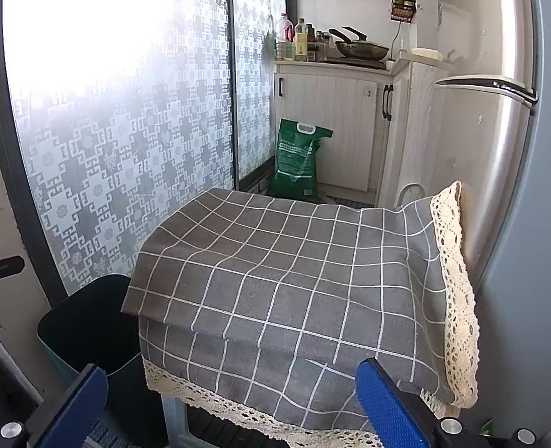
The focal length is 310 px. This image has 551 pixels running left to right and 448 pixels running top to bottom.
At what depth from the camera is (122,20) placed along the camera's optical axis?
559 millimetres

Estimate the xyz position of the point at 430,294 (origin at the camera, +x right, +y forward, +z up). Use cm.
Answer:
(17.6, 30.9, -7.1)

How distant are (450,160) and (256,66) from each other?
1.290m

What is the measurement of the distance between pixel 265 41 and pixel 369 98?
24.18 inches

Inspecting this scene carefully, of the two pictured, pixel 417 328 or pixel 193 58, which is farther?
pixel 193 58

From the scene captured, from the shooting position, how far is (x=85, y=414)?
0.230 ft

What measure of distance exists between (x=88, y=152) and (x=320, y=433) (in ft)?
2.167

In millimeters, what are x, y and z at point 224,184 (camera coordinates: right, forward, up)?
(-204, 1248, 163)

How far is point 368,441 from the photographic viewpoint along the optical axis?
0.746ft

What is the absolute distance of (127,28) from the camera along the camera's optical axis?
580 mm

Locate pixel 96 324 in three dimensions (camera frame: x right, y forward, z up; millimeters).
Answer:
(-372, 541, -202)

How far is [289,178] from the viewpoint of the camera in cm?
158.2

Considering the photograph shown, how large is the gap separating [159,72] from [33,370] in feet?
2.607

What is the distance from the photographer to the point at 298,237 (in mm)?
390

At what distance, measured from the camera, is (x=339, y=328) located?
23.7 centimetres

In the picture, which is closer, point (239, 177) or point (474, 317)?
point (474, 317)

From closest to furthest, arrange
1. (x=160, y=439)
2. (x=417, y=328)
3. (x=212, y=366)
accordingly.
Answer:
1. (x=417, y=328)
2. (x=212, y=366)
3. (x=160, y=439)

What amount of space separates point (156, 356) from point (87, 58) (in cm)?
61.2

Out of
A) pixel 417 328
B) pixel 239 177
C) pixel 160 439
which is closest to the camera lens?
pixel 417 328

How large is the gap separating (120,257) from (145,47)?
56.7cm

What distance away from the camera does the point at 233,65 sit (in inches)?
44.04

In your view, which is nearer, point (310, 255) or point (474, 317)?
point (474, 317)

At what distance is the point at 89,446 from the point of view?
45.2 centimetres
